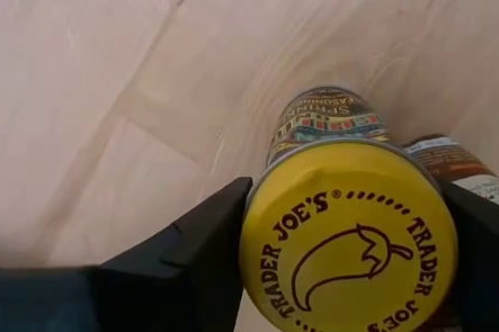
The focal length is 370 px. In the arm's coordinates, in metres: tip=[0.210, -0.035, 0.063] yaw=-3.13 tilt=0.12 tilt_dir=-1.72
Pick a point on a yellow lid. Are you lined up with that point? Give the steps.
Yellow lid: at (347, 251)
Going straight down, the gripper lands at: (332, 196)
Gap right in the picture: about 0.000 m
Gap up in the picture: about 0.002 m
Picture right, in the arm's axes = (cos(yaw), sin(yaw)) = (cos(-3.13), sin(-3.13)) = (-1.000, -0.012)
Picture up, in the arm's axes = (-sin(yaw), cos(yaw)) = (0.012, -1.000)
Move = gap right * picture right + gap up * picture up = 0.000 * (-1.000, -0.012) + 0.002 * (0.012, -1.000) = (0.000, -0.002) m
New position = tip + move = (0.210, -0.035) + (0.000, -0.002) = (0.210, -0.037) m
Length of the move = sqrt(0.000^2 + (-0.002)^2) = 0.002 m
Lined up (within 0.02 m)? 0.002 < 0.02, so yes
